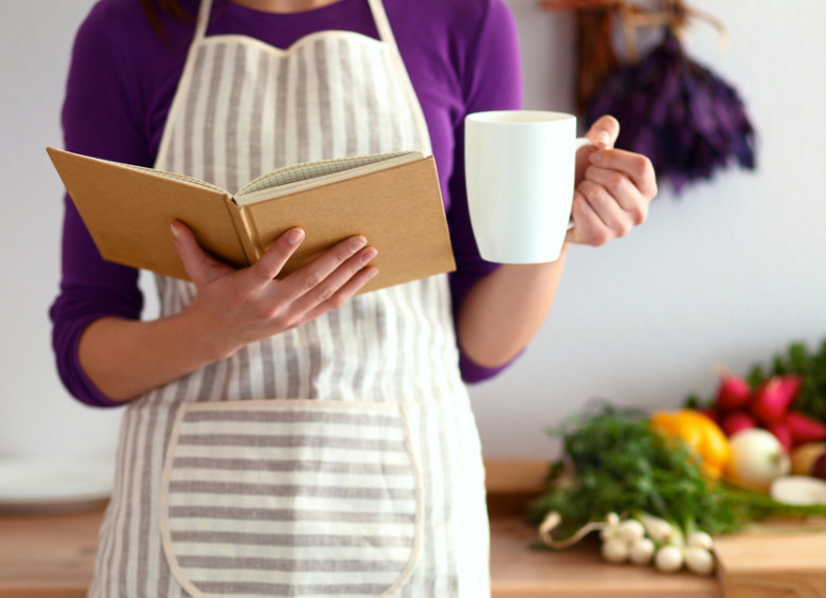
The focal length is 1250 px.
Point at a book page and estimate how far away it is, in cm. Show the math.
Pixel: (317, 175)
Endpoints: (236, 194), (418, 151)
Size in pixels = √((418 − 236)² + (194 − 151)²) = 187 px
Physical size ≈ 11.9 cm
Depth = focal length × physical size / size in pixels = 1250 × 11.9 / 187 = 79.5 cm
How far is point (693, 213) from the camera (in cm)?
145.9
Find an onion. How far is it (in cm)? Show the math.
Pixel: (756, 459)
Endpoints: (751, 429), (762, 491)
Size in pixels = √((762 − 751)² + (491 − 429)²) = 63 px
Physical size ≈ 6.7 cm
Depth = focal length × physical size / size in pixels = 1250 × 6.7 / 63 = 132.9 cm
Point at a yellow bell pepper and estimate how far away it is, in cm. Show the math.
Pixel: (697, 437)
Endpoints: (660, 411), (729, 461)
Size in pixels = √((729 − 660)² + (461 − 411)²) = 85 px
Physical size ≈ 9.1 cm
Depth = focal length × physical size / size in pixels = 1250 × 9.1 / 85 = 133.8 cm
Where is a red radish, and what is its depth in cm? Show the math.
Pixel: (774, 398)
Endpoints: (756, 417), (794, 376)
Size in pixels = √((794 − 756)² + (417 − 376)²) = 56 px
Physical size ≈ 6.2 cm
Depth = focal length × physical size / size in pixels = 1250 × 6.2 / 56 = 138.4 cm
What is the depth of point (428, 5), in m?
0.996
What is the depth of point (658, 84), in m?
1.375
